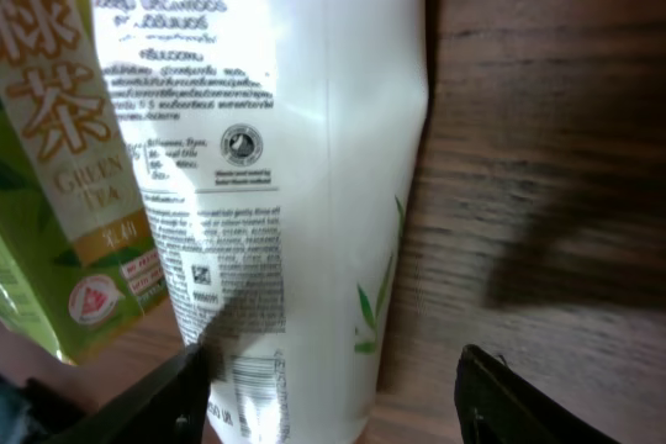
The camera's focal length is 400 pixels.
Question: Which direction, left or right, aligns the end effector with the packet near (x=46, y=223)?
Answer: left

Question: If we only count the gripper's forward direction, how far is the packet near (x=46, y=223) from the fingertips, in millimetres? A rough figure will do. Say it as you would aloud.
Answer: twenty-two millimetres

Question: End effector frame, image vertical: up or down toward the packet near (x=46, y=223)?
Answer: up

